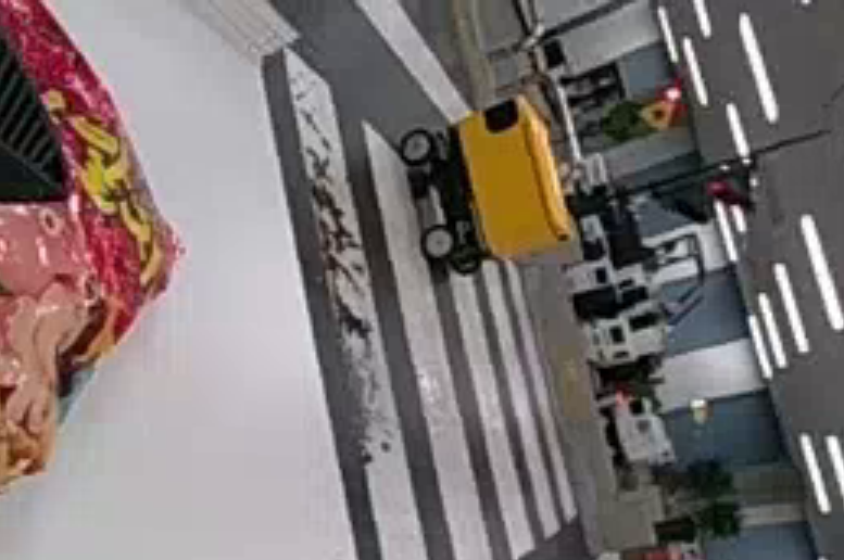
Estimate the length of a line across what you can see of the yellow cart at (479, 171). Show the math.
Real span ~ 70.9 cm
Edge pixels: (466, 122), (504, 257)
Span in pixels = sqrt((504 - 466)**2 + (257 - 122)**2) = 140 px
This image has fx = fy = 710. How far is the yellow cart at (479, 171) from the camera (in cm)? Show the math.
Distance from the camera = focal length * real span / span in pixels = 710 * 70.9 / 140 = 359.6 cm
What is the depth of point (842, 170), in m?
5.821
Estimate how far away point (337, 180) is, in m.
2.854
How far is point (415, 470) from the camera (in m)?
2.853
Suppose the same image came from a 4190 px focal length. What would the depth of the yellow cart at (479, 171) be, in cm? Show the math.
Distance from the camera = focal length * real span / span in pixels = 4190 * 70.9 / 140 = 2121.9 cm
